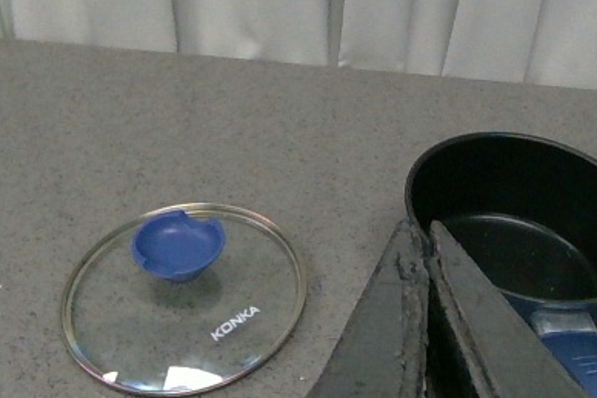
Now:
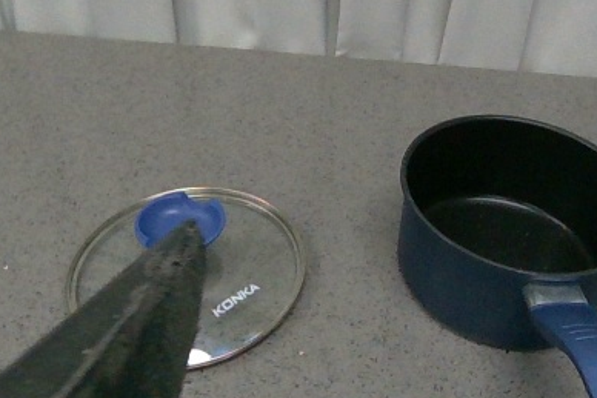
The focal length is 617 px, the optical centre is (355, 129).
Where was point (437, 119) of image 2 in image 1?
[442, 133]
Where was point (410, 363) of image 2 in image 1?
hidden
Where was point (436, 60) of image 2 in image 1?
[440, 72]
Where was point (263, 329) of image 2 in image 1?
[263, 353]
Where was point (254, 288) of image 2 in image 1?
[254, 310]
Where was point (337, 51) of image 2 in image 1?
[340, 62]
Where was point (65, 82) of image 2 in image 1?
[63, 92]
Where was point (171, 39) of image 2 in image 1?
[171, 48]
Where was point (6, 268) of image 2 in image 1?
[0, 286]
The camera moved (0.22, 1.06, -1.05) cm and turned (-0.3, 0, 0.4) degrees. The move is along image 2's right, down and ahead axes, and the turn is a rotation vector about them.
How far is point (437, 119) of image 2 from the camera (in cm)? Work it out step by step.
Match in image 1: (442, 133)
Lens distortion: small
Corrected for the turn = (442, 133) rotated by (0.3, 0, -0.4) degrees = (442, 129)
Shift in y = 129 - 119 = 10 px
Pixels from centre = 129 - 129 = 0 px
Depth = (focal length * move down - pixels from centre * move ahead) / shift = (617 * 1.06 - 0 * (-1.05)) / 10 = (654.02 - 0) / 10 = 654.02 / 10 = 65.4 cm
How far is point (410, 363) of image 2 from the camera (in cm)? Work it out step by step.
Match in image 1: hidden, so can't triangulate
Depth by eye ~ 39.9 cm
